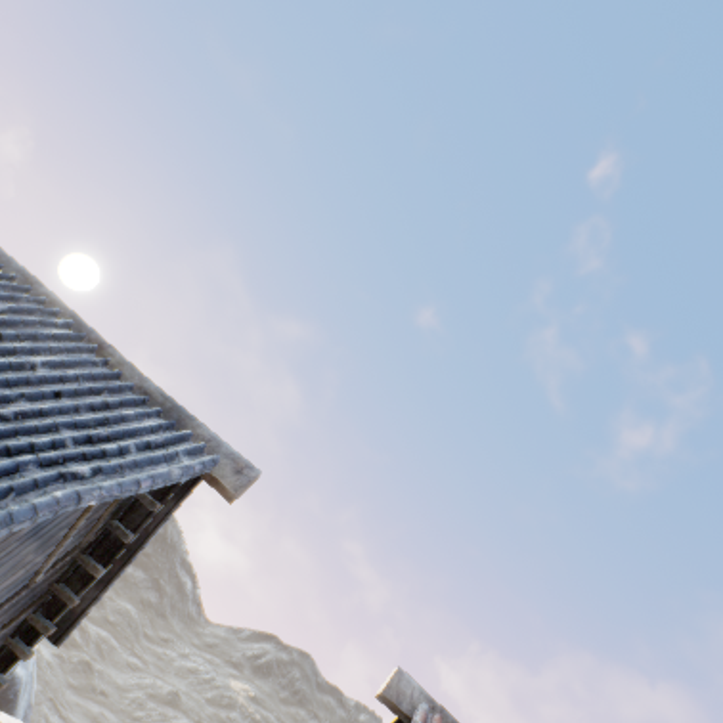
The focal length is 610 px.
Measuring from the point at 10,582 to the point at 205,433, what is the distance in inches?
85.3

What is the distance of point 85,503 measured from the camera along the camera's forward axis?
4.57 metres

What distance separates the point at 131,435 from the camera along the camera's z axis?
5.73 metres

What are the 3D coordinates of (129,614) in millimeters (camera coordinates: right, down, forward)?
(-29933, 33620, 78574)

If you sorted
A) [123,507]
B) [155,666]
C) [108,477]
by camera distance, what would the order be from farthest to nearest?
[155,666]
[123,507]
[108,477]

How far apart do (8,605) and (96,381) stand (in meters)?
2.23

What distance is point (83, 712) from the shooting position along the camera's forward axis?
47.9 meters

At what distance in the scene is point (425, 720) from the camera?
230 inches

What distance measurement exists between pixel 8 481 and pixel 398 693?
4.31 metres

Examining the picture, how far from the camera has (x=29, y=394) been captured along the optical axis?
17.3ft

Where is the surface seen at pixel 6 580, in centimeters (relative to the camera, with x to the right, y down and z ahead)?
(-309, 198, 547)

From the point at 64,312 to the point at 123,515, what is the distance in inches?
86.3

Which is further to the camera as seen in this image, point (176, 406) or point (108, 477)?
point (176, 406)

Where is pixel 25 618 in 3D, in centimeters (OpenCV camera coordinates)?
(-346, 274, 639)

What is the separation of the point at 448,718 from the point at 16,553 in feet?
14.9

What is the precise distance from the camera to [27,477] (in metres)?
4.36

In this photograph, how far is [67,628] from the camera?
642 cm

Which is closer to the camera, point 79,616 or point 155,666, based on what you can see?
point 79,616

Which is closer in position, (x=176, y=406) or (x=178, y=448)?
(x=178, y=448)

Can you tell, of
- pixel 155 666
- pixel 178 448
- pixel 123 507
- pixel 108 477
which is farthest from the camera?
pixel 155 666

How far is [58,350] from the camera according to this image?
6.19 m

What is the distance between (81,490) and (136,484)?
0.56 m

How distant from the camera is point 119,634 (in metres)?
73.1
